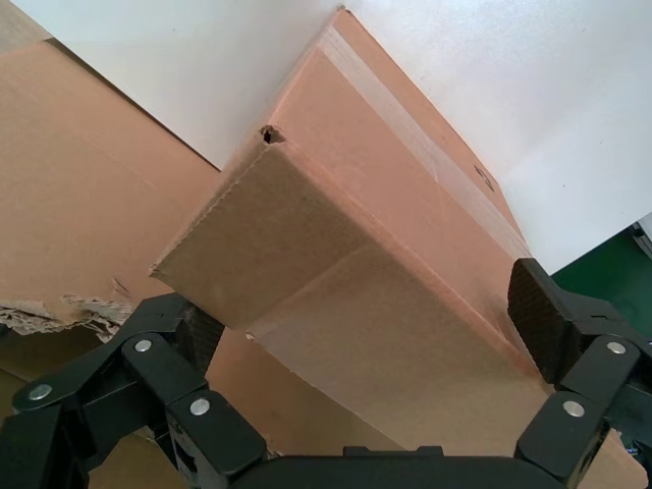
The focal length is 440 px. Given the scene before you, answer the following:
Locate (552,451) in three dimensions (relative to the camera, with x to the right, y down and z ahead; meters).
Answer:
(0.038, 0.035, 0.072)

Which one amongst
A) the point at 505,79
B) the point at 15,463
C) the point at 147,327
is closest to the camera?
the point at 15,463

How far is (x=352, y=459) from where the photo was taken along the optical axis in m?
0.071

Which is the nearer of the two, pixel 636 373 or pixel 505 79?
pixel 636 373

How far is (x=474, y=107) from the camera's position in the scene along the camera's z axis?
282 millimetres

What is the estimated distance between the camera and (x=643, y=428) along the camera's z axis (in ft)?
0.316

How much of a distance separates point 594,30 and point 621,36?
0.057ft

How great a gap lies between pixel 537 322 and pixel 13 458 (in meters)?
0.129

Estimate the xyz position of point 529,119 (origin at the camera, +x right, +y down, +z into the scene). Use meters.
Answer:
(0.133, -0.082, 0.284)

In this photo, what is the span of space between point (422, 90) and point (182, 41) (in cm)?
15.0

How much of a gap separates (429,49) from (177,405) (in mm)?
247

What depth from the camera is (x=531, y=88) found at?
0.272 m

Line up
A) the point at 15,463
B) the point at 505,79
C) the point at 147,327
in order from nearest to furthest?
the point at 15,463, the point at 147,327, the point at 505,79

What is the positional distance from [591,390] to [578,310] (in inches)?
1.62

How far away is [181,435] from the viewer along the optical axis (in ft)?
0.276

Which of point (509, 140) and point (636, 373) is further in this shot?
point (509, 140)

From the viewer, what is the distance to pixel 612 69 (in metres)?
0.262

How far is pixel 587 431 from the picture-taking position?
75mm

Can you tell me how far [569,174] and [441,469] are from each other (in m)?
0.297

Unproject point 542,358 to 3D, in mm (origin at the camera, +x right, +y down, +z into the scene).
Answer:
(64, 34, 127)

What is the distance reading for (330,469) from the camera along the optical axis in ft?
0.228

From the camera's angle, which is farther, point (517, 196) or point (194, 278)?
point (517, 196)

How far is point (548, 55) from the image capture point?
260 millimetres
